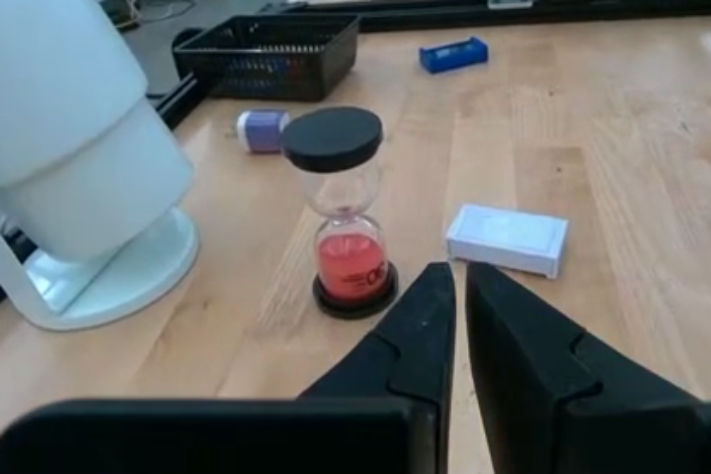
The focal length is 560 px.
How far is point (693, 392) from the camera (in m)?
0.228
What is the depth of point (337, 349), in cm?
26.6
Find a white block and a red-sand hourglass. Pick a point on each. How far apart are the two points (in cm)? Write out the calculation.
White block: pixel (510, 238), depth ≈ 29.8 cm
Red-sand hourglass: pixel (332, 137), depth ≈ 24.1 cm
Difference in the image plane ≈ 10.1 cm
Depth difference = 29.8 - 24.1 = 5.7 cm
Total distance = √(difference in the image plane² + depth difference²) = √(10.1² + 5.7²) = 11.6 cm
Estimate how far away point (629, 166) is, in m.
0.372
